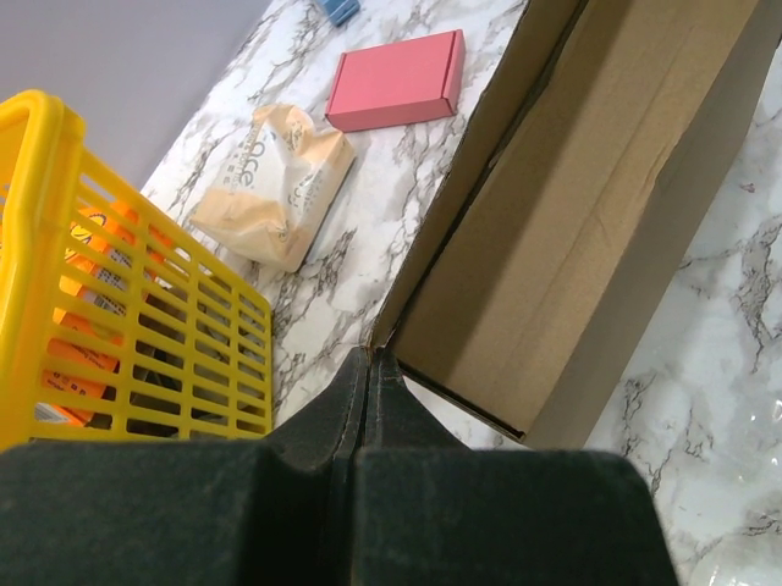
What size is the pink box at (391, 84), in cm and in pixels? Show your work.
True span: about 13.1 cm
Endpoints: (330, 97), (461, 71)
Span in pixels = sqrt((461 - 330)^2 + (97 - 71)^2) = 134 px
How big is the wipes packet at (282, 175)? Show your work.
True span: about 13.4 cm
Endpoints: (239, 253), (312, 122)
Span in pixels = sqrt((312 - 239)^2 + (253 - 122)^2) = 150 px
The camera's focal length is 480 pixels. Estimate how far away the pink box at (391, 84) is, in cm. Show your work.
Distance = focal length * true span / span in pixels = 480 * 13.1 / 134 = 46.9 cm
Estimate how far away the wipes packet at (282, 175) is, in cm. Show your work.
Distance = focal length * true span / span in pixels = 480 * 13.4 / 150 = 42.9 cm
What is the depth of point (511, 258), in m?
0.169
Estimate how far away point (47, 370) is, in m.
0.214
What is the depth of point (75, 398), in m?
0.224
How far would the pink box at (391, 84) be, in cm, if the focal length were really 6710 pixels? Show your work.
Distance = focal length * true span / span in pixels = 6710 * 13.1 / 134 = 656.0 cm
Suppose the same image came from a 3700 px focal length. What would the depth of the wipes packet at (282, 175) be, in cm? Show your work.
Distance = focal length * true span / span in pixels = 3700 * 13.4 / 150 = 330.5 cm
